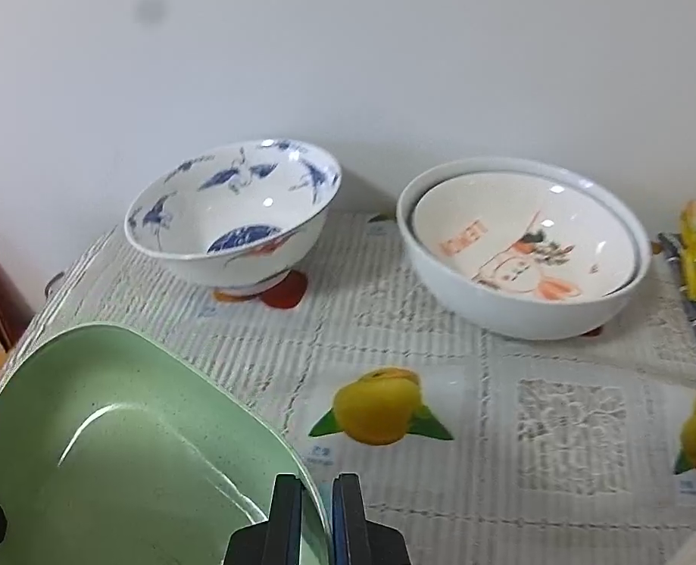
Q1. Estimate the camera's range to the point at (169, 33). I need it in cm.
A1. approx. 38.3 centimeters

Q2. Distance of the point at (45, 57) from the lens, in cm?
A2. approx. 39.8 centimeters

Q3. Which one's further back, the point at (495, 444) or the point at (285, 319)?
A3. the point at (285, 319)

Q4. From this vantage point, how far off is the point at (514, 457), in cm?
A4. approx. 25.5 centimeters

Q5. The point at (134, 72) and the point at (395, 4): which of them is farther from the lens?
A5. the point at (134, 72)

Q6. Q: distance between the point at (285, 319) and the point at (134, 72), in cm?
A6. approx. 30.5 centimeters

